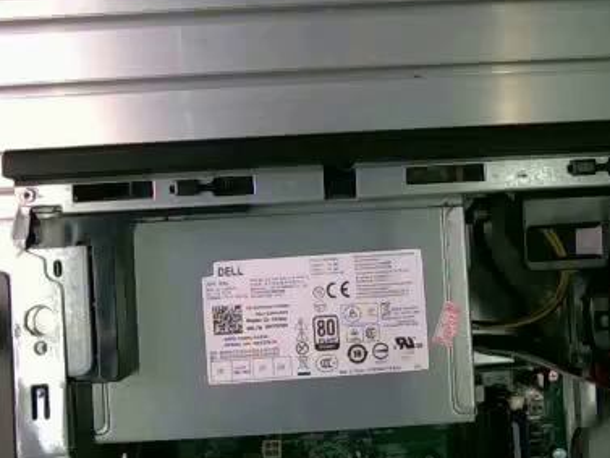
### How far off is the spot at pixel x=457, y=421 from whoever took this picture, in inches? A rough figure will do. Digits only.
9

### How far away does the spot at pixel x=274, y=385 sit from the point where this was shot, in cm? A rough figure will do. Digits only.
22

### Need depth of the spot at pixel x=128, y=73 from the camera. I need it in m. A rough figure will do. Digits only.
0.38

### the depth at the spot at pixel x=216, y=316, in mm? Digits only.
222

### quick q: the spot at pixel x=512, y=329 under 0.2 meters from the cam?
No

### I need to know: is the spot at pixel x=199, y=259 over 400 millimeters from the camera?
No

